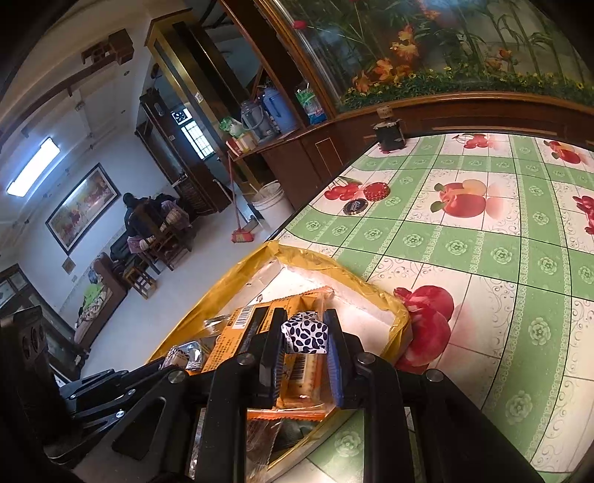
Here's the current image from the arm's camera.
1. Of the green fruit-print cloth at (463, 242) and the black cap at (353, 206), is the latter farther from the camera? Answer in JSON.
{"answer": true}
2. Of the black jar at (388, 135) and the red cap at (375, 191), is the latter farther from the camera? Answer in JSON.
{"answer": false}
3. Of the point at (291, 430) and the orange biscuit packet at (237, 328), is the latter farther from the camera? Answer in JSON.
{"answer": true}
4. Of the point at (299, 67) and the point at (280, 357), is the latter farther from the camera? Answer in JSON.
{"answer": false}
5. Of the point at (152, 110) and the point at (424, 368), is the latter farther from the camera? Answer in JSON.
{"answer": false}
